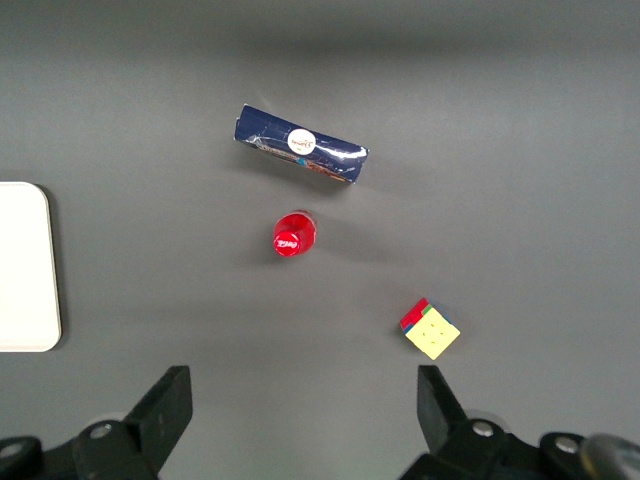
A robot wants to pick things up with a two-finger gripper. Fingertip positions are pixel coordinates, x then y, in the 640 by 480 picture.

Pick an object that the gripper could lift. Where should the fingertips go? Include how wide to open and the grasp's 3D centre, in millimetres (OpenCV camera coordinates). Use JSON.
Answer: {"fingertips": [[294, 166], [309, 123]], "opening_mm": 55, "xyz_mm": [-28, -117, 473]}

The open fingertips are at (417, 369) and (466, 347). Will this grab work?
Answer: No

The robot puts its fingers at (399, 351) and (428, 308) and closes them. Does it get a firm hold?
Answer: No

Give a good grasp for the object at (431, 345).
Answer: [[402, 340], [451, 311]]

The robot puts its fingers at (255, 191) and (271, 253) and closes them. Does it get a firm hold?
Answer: No

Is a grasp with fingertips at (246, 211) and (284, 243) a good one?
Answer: No

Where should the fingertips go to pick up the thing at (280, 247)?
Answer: [[272, 220], [311, 251]]

